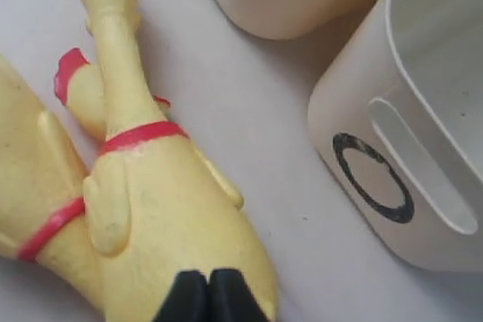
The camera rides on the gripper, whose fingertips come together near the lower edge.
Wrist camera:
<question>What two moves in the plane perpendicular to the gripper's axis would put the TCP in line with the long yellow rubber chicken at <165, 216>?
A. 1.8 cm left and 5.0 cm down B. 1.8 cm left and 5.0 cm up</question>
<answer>A.</answer>
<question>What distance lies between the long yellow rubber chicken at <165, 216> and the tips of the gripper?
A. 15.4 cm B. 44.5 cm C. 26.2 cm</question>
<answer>A.</answer>
